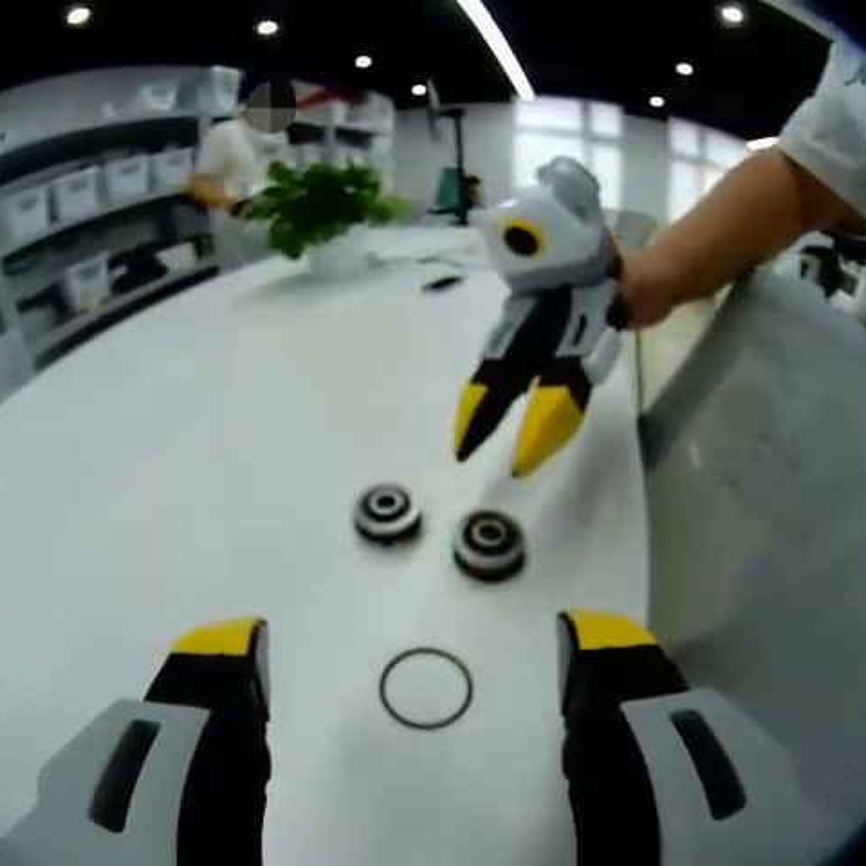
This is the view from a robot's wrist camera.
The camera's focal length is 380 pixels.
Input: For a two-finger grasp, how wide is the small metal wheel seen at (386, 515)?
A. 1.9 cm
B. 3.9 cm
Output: B
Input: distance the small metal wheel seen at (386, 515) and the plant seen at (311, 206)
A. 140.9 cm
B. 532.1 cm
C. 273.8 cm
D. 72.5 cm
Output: D
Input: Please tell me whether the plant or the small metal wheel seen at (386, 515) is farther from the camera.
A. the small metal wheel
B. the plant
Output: B
